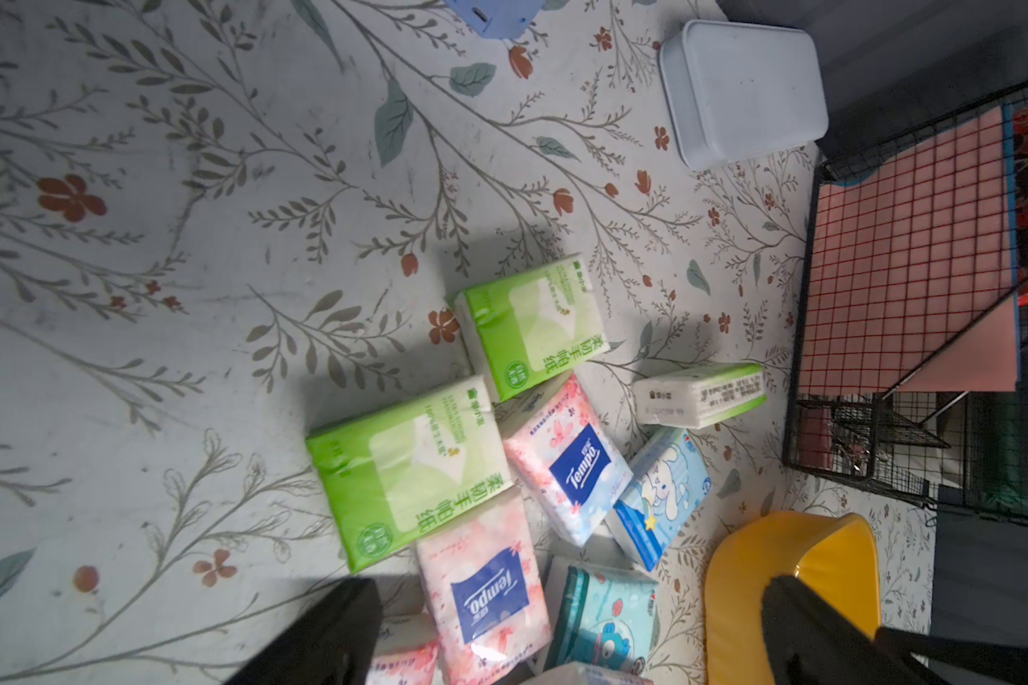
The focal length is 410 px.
object length the pink packet near (477, 559)	74 mm.
the pink packet near (477, 559) real width	51 mm.
point-to-point distance the green packet near (412, 463)–the pink packet near (477, 559)	51 mm.
the green packet near (412, 463) range from camera	167 mm.
